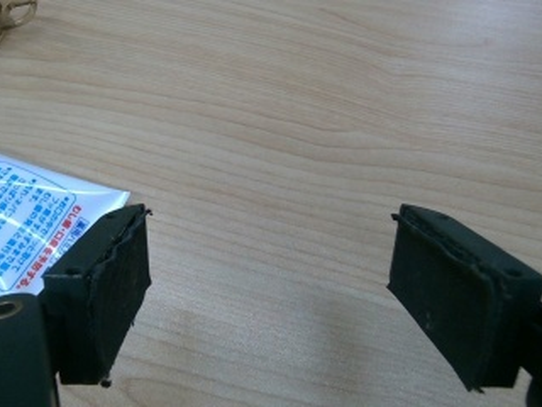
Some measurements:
Q: Looking at this photo, what's the depth of point (176, 351)? Roughly is fine.
A: 12 cm
Q: camera to point (17, 50) distance pls
Roughly is fine.
A: 20 cm
Q: Of point (226, 263) and point (344, 53), which sits deeper in the scene?
A: Point (344, 53)
Q: What's the straight distance from point (48, 239) over to point (473, 102)? Roughly is fine.
A: 20 cm
Q: How long would a straight line from point (176, 351) to point (226, 263) be? Roughly is fine.
A: 3 cm
Q: Is point (473, 102) nearer than 30 cm to the camera or not?
A: Yes
Q: Estimate depth: point (109, 329). Roughly is fine.
A: 7 cm
